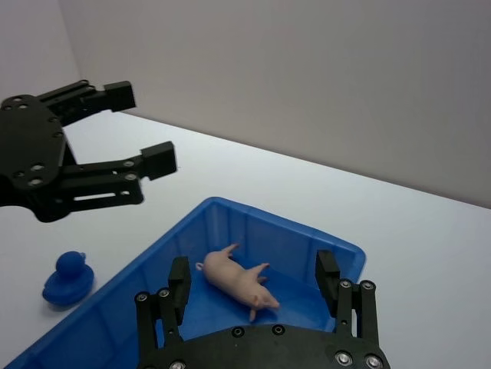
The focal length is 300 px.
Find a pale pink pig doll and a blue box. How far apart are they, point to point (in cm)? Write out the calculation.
Pale pink pig doll: at (238, 280), depth ≈ 30.1 cm
Blue box: at (284, 223), depth ≈ 31.1 cm
Offset in the image plane ≈ 7.3 cm
Depth offset = 31.1 - 30.1 = 1.0 cm
Distance = sqrt(offset in the image plane^2 + depth offset^2) = sqrt(7.3^2 + 1.0^2) = 7.4 cm
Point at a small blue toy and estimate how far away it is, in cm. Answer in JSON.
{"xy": [70, 279], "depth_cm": 30.7}
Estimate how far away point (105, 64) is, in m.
0.728
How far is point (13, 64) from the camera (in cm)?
64.4
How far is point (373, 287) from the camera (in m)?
0.148
